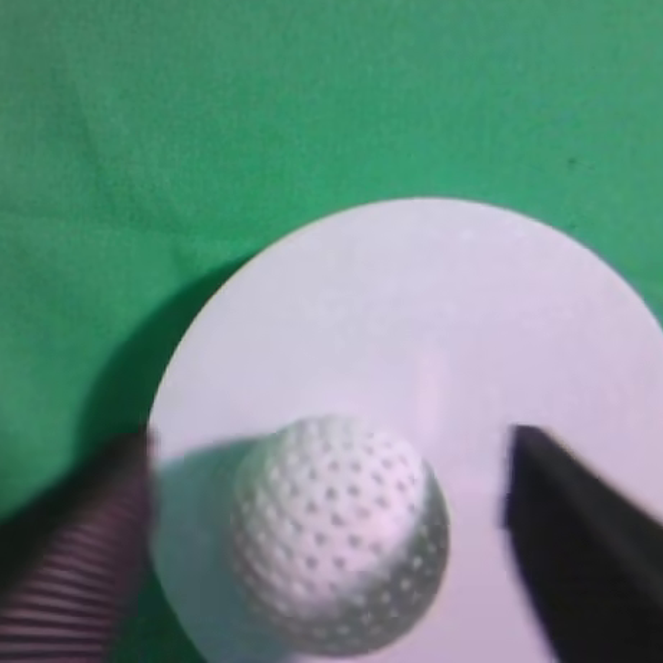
How far are the fingers' ends from the round white plate seen at (466, 304) in centimeters?
5.8 cm

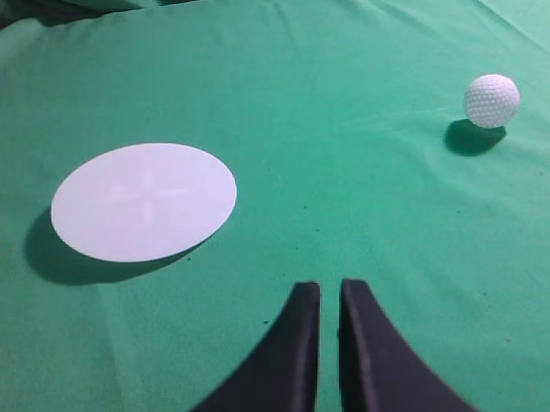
How far are the fingers' ends from the ball in centimeters?
28.0 cm

